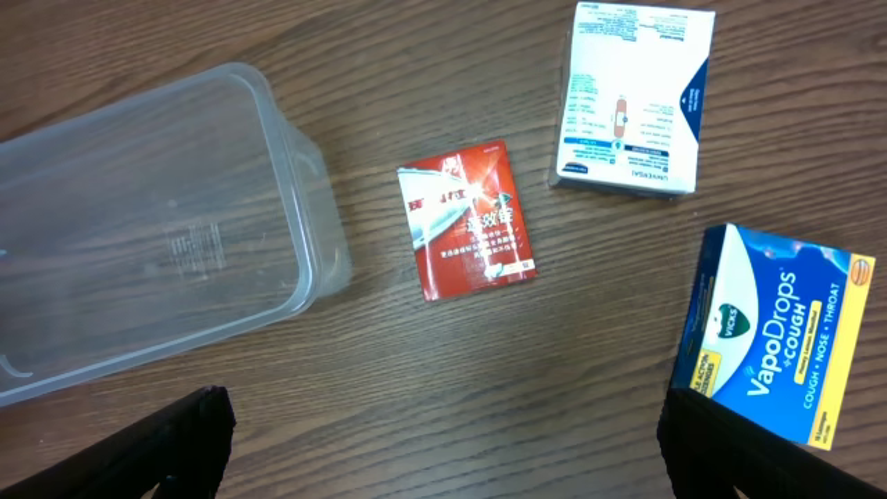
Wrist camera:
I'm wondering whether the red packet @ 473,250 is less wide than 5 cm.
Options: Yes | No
No
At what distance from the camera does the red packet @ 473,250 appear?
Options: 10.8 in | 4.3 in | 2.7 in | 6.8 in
10.8 in
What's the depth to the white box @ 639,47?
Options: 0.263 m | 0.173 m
0.263 m
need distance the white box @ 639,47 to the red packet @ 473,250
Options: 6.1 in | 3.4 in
6.1 in
